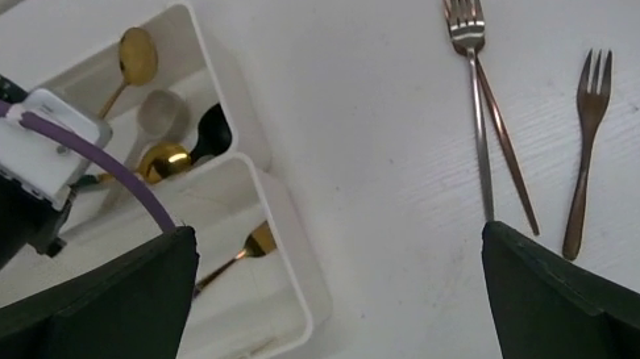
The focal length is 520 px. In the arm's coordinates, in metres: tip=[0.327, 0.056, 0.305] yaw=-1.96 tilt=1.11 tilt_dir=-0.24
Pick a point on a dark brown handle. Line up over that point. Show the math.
Dark brown handle: pixel (502, 132)
Spot straight below the gripper: (451, 265)
Gap right in the image ≈ 0.046 m
Gap up in the image ≈ 0.103 m
Image right, in the arm's axes = (cos(yaw), sin(yaw)) = (cos(-1.96), sin(-1.96)) = (-0.379, -0.925)
Image up, in the arm's axes = (-sin(yaw), cos(yaw)) = (0.925, -0.379)
Move = gap right × image right + gap up × image up = 0.046 × (-0.379, -0.925) + 0.103 × (0.925, -0.379) = (0.078, -0.082) m
Target = tip + move = (0.327, 0.056) + (0.078, -0.082) = (0.405, -0.026) m
Length of the move = √(0.078² + (-0.082)²) = 0.113 m
Already lined up (within 0.02 m)? 0.113 ≥ 0.02, so no
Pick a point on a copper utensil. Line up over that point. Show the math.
Copper utensil: pixel (258, 243)
Spot straight below the gripper: (451, 265)
Gap right in the image ≈ -0.160 m
Gap up in the image ≈ 0.021 m
Image right, in the arm's axes = (cos(yaw), sin(yaw)) = (cos(-1.96), sin(-1.96)) = (-0.379, -0.925)
Image up, in the arm's axes = (-sin(yaw), cos(yaw)) = (0.925, -0.379)
Move = gap right × image right + gap up × image up = -0.160 × (-0.379, -0.925) + 0.021 × (0.925, -0.379) = (0.080, 0.140) m
Target = tip + move = (0.327, 0.056) + (0.080, 0.140) = (0.407, 0.196) m
Length of the move = √(0.080² + 0.140²) = 0.161 m
Already lined up (within 0.02 m)? 0.161 ≥ 0.02, so no
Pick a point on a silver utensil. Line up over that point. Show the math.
Silver utensil: pixel (466, 26)
Spot straight below the gripper: (451, 265)
Gap right in the image ≈ 0.025 m
Gap up in the image ≈ 0.191 m
Image right, in the arm's axes = (cos(yaw), sin(yaw)) = (cos(-1.96), sin(-1.96)) = (-0.379, -0.925)
Image up, in the arm's axes = (-sin(yaw), cos(yaw)) = (0.925, -0.379)
Move = gap right × image right + gap up × image up = 0.025 × (-0.379, -0.925) + 0.191 × (0.925, -0.379) = (0.167, -0.096) m
Target = tip + move = (0.327, 0.056) + (0.167, -0.096) = (0.494, -0.040) m
Length of the move = √(0.167² + (-0.096)²) = 0.193 m
Already lined up (within 0.02 m)? 0.193 ≥ 0.02, so no
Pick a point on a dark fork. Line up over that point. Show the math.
Dark fork: pixel (593, 95)
Spot straight below the gripper: (451, 265)
Gap right in the image ≈ 0.117 m
Gap up in the image ≈ 0.128 m
Image right, in the arm's axes = (cos(yaw), sin(yaw)) = (cos(-1.96), sin(-1.96)) = (-0.379, -0.925)
Image up, in the arm's axes = (-sin(yaw), cos(yaw)) = (0.925, -0.379)
Move = gap right × image right + gap up × image up = 0.117 × (-0.379, -0.925) + 0.128 × (0.925, -0.379) = (0.074, -0.157) m
Target = tip + move = (0.327, 0.056) + (0.074, -0.157) = (0.401, -0.101) m
Length of the move = √(0.074² + (-0.157)²) = 0.174 m
Already lined up (within 0.02 m)? 0.174 ≥ 0.02, so no
